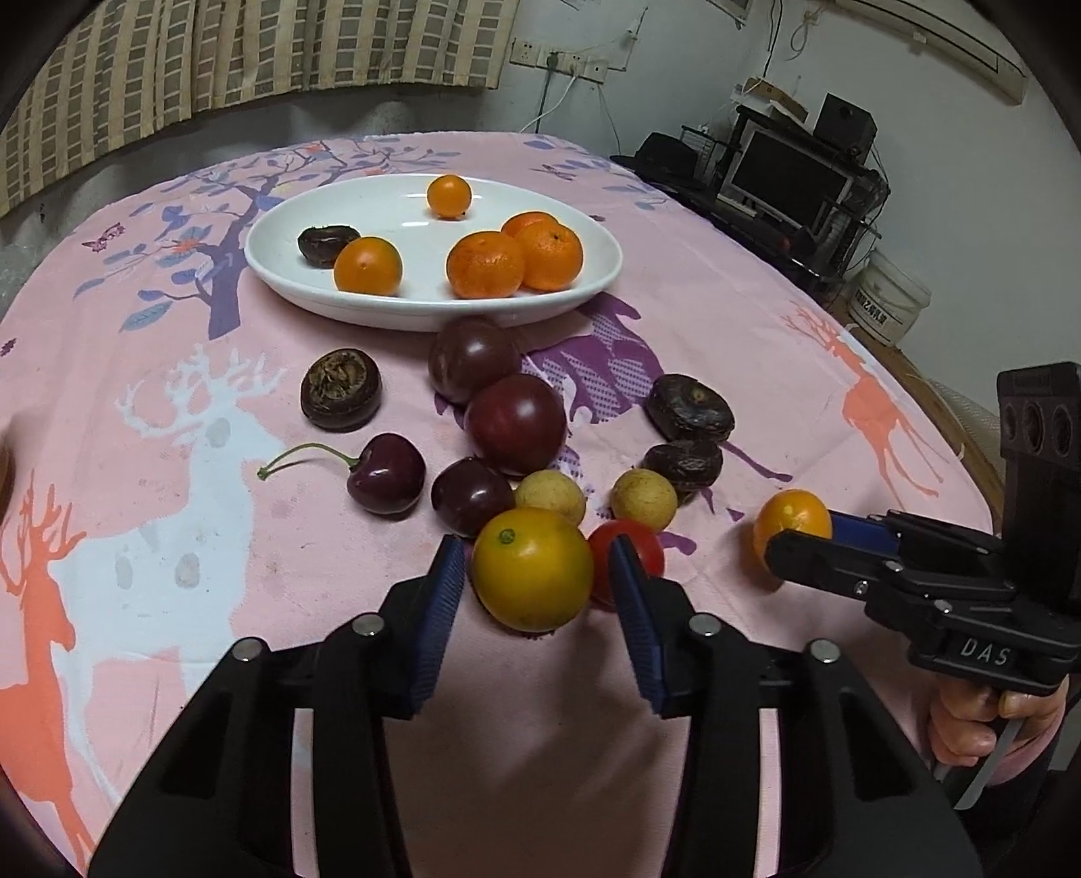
Input: Wider than 2 cm? I mean the yellow-orange fruit. Yes or no?
Output: Yes
Input: Estimate how far from the lens the yellow-orange fruit is. Tell me briefly.
Output: Seen from the camera, the yellow-orange fruit lies at a depth of 10.7 cm.
